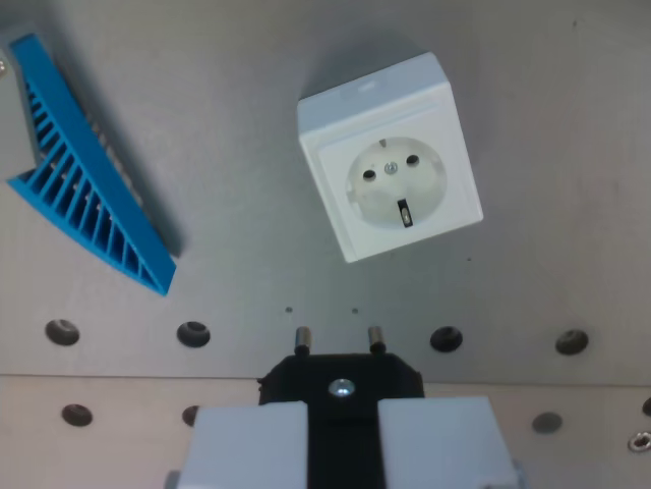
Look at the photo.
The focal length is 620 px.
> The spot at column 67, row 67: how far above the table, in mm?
0 millimetres
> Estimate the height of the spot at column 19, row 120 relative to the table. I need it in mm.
39 millimetres
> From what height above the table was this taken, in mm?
278 millimetres
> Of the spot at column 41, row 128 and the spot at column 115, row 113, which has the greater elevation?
the spot at column 41, row 128
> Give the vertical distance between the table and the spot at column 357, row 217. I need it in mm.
50 millimetres
